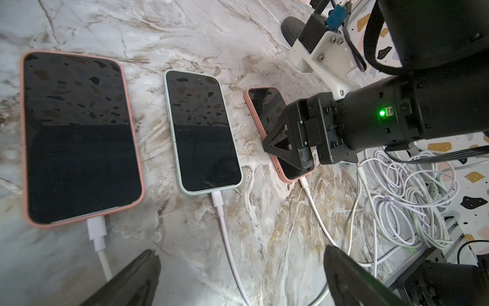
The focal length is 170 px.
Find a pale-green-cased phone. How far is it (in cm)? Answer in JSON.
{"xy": [202, 129], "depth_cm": 20.0}
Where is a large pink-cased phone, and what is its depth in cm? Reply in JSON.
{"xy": [79, 135], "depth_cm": 14.4}
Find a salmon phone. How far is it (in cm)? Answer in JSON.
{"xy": [266, 105], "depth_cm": 26.7}
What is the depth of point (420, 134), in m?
0.13
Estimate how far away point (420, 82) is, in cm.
12.3
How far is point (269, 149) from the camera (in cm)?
23.2
